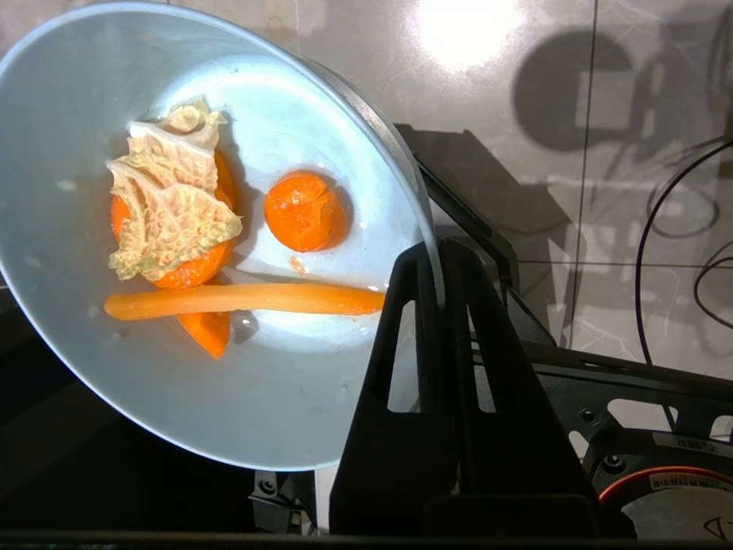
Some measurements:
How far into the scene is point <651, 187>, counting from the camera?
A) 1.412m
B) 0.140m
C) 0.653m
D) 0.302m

C

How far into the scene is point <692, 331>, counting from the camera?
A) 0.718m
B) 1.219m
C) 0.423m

A

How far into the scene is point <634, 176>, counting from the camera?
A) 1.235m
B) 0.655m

B

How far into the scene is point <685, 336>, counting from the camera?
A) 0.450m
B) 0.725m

B

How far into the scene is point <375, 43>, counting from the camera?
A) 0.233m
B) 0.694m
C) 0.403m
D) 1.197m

B

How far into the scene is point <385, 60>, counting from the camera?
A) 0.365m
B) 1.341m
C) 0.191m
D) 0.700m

D

